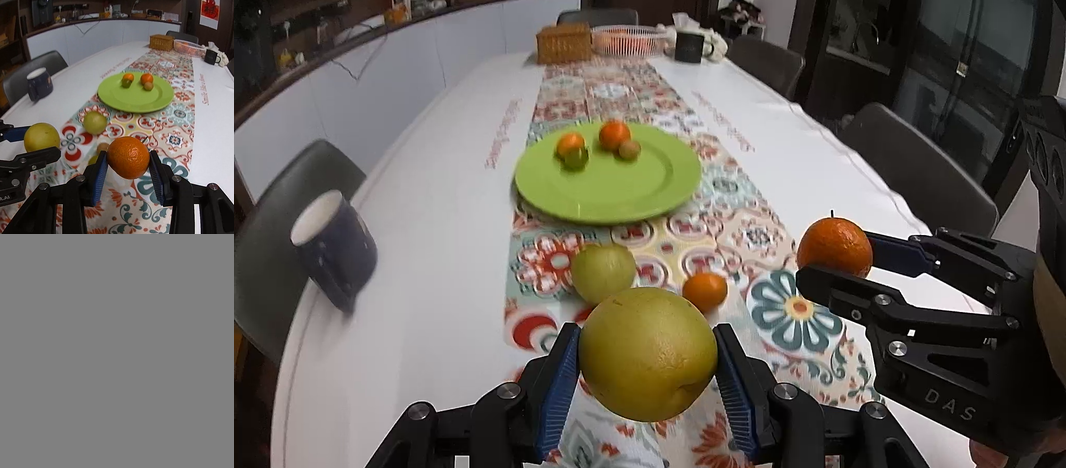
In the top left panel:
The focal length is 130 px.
A gripper closing on the orange at [129, 160] needs an opening of about 0.039 m.
Seen from the camera, the orange at [129, 160] lies at a depth of 0.097 m.
